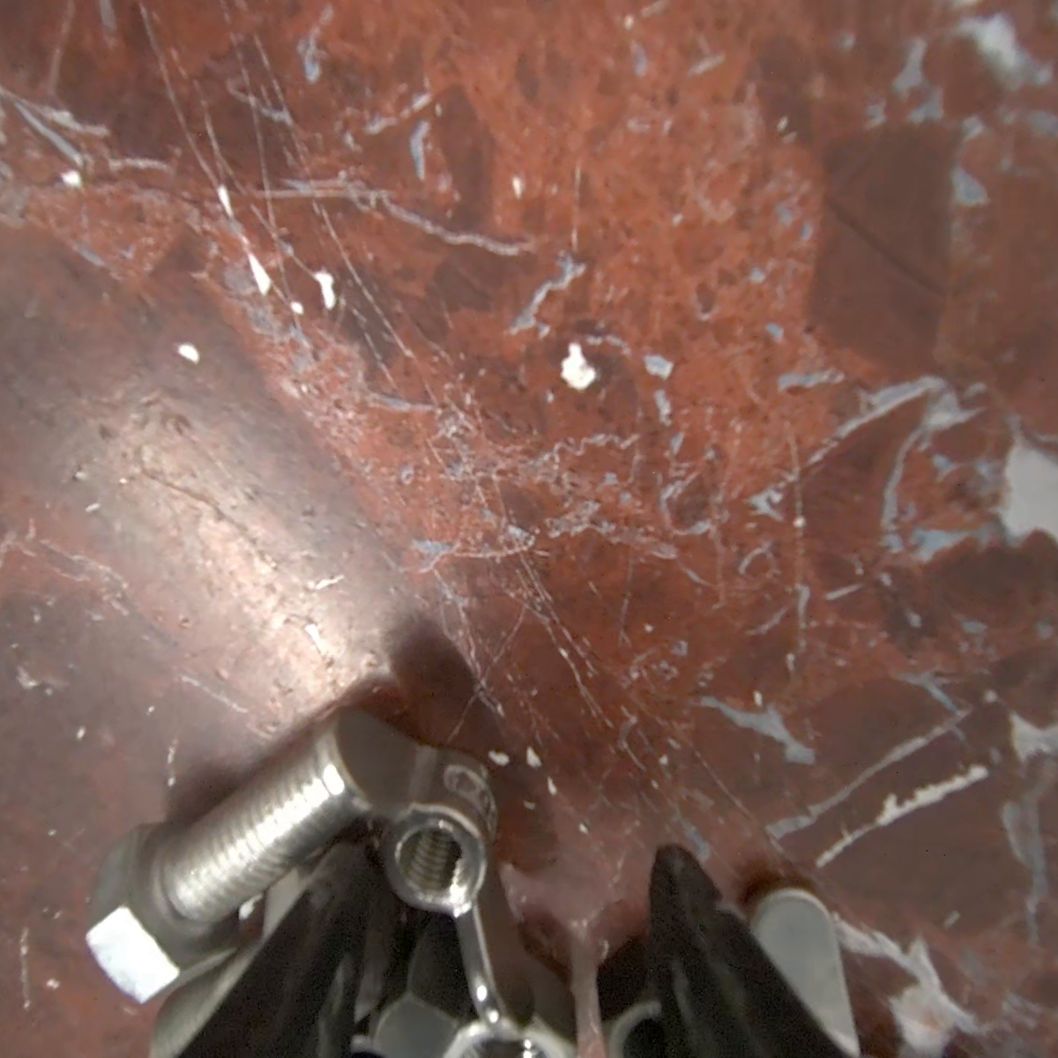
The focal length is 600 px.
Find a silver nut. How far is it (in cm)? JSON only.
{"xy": [149, 949], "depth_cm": 9.3}
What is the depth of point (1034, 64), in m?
0.084
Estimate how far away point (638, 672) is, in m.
0.104
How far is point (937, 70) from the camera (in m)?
0.085
